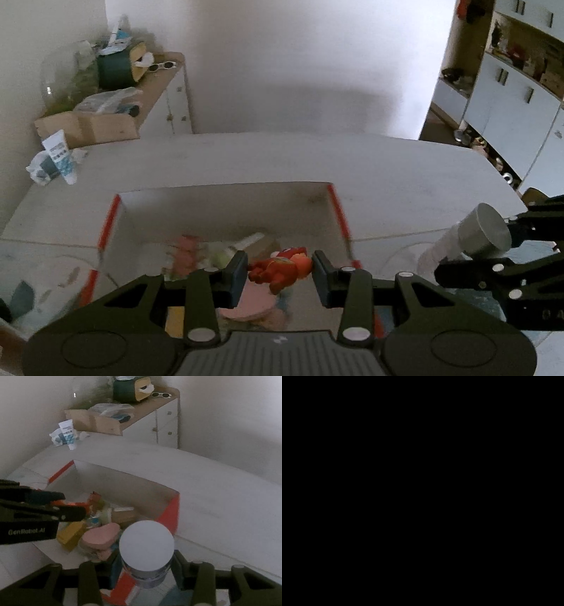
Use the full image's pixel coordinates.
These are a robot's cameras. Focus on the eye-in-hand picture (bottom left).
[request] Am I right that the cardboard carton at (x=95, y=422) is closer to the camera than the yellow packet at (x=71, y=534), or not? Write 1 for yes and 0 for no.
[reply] 0
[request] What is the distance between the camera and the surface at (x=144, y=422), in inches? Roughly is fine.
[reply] 34 inches
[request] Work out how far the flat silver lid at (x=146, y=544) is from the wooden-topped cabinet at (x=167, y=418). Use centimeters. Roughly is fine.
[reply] 106 centimeters
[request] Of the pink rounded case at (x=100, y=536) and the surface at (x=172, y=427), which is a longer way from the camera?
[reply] the surface at (x=172, y=427)
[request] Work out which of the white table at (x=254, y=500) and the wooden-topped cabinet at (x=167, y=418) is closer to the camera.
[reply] the white table
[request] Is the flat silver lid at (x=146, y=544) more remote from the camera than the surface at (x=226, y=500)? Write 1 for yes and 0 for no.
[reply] 0
